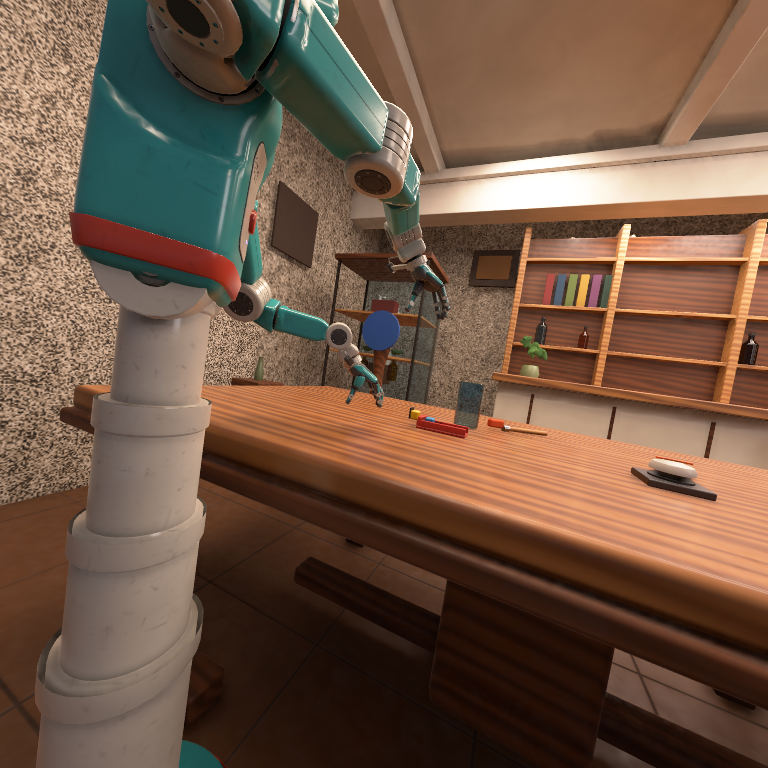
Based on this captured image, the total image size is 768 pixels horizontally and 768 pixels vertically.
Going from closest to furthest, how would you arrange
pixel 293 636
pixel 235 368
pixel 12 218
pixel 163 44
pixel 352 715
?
pixel 163 44 → pixel 352 715 → pixel 293 636 → pixel 12 218 → pixel 235 368

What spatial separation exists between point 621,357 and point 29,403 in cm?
424.3

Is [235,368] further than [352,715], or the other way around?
[235,368]

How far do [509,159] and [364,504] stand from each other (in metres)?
3.84

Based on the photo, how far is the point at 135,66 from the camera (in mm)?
285

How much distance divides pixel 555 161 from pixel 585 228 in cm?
105.0

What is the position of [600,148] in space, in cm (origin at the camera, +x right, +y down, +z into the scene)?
(197.3, -214.6, 281.2)

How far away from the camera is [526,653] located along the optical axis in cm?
69.4

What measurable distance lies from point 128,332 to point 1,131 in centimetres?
192.6

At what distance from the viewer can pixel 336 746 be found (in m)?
0.74

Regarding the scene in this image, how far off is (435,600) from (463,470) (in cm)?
104.2

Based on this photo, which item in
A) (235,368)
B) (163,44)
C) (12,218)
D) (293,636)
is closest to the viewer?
(163,44)

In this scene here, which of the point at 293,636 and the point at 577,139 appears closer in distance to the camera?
the point at 293,636

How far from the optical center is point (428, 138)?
2.80 m

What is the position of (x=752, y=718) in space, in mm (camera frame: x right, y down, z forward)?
(1159, 1052, 971)

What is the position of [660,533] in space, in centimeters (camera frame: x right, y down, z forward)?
(35.7, 19.3, 39.9)

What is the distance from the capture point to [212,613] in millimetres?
1056

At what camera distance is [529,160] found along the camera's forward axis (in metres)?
2.90

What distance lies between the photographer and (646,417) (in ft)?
7.87

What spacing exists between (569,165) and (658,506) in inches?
132.03

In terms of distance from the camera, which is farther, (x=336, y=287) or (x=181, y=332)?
(x=336, y=287)

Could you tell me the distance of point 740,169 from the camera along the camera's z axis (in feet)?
7.77

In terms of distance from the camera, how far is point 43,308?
4.897 ft
